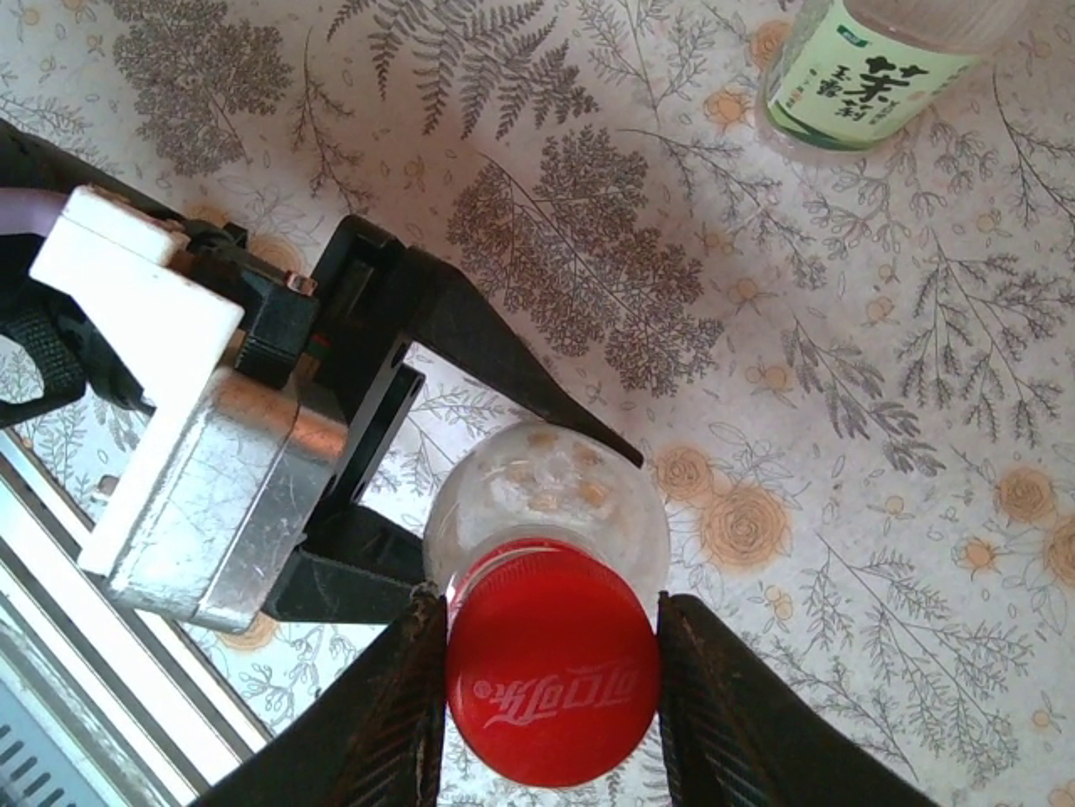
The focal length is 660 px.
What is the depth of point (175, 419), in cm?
10.6
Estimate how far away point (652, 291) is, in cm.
33.4
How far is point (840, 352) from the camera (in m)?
0.330
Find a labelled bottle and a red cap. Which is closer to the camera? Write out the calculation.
Labelled bottle: pixel (860, 66), depth ≈ 23.2 cm
Red cap: pixel (555, 663), depth ≈ 8.9 cm
Compare the depths: 8.9 < 23.2
Closer to the camera: red cap
